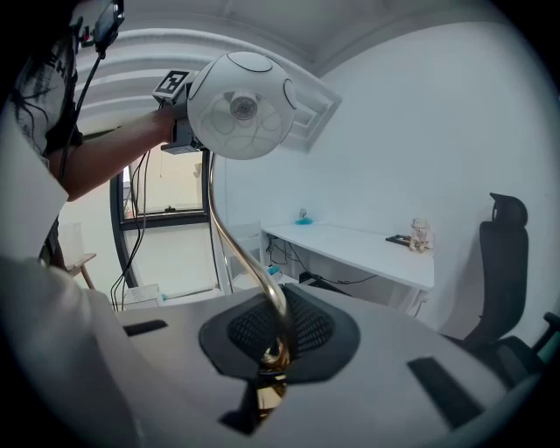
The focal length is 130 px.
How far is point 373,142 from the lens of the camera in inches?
32.06

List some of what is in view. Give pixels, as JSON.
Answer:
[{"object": "stem", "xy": [229, 237]}, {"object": "globe", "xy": [242, 106]}]

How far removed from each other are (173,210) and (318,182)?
1565 mm

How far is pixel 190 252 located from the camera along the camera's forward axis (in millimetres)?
1163

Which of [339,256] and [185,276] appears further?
[185,276]

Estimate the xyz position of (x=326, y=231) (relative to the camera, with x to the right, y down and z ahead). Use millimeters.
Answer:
(355, 76, 1014)

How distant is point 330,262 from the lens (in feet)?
3.608

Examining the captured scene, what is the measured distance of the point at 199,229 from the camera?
1193 millimetres

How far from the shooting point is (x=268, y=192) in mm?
1192

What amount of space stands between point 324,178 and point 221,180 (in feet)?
3.101

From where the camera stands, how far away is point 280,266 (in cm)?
124.9

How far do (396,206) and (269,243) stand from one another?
1.061 m

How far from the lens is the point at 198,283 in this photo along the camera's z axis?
1215 mm

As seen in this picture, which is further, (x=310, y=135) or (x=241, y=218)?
(x=310, y=135)

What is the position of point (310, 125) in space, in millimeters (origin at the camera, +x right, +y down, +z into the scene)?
(320, -1094, 1290)

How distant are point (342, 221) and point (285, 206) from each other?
56.4cm

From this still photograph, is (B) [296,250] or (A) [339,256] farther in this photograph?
(B) [296,250]

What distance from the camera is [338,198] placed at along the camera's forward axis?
1.155 metres
